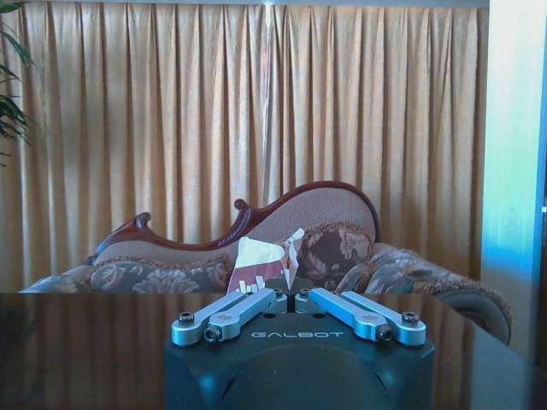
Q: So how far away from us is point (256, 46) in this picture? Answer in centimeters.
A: 241.8
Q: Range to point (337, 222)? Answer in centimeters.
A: 172.3
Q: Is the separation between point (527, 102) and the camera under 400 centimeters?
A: yes
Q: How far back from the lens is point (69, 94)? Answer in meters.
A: 2.409
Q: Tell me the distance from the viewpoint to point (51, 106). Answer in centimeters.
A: 240.8
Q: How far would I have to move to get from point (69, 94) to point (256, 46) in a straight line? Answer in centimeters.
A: 140.4
